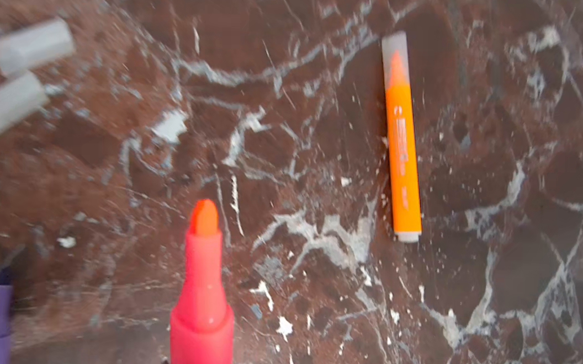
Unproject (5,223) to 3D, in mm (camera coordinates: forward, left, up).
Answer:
(144, 129, -18)

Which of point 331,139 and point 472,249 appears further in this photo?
point 472,249

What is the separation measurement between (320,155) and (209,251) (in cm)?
17.8

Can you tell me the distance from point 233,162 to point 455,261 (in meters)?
0.184

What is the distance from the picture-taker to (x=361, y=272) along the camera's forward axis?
254mm

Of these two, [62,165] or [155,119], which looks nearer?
[62,165]

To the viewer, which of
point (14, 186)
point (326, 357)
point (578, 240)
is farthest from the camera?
point (578, 240)

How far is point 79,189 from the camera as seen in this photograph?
164 millimetres

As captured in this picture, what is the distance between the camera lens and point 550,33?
418mm

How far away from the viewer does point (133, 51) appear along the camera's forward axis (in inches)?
7.44

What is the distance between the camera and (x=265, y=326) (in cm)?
21.1

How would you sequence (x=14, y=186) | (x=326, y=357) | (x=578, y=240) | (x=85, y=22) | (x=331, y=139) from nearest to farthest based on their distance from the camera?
(x=14, y=186), (x=85, y=22), (x=326, y=357), (x=331, y=139), (x=578, y=240)

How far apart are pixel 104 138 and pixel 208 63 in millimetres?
75

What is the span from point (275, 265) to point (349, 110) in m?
0.113

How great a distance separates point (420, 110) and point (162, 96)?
19.6cm

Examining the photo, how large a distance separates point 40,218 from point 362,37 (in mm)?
238

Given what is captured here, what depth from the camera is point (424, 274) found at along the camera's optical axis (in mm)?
284

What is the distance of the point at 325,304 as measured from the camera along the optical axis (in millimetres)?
235

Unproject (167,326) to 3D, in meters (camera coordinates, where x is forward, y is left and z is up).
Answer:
(0.180, 0.063, -0.069)

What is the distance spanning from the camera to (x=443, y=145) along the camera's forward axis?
31.4 centimetres

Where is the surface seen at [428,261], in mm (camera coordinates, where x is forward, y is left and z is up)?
(288, -90, -52)

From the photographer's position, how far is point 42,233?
0.152m

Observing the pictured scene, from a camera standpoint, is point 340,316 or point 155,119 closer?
point 155,119
